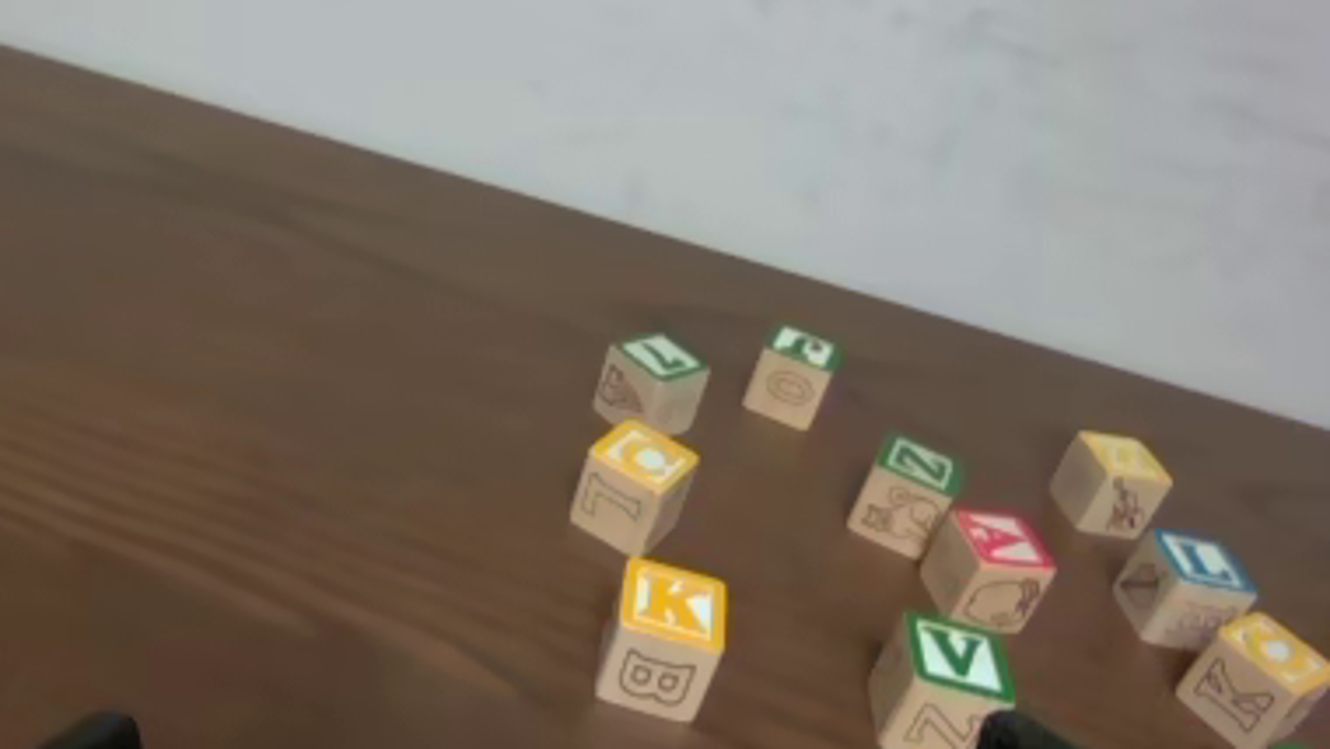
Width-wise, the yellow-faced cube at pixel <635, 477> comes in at 1.4 inches.
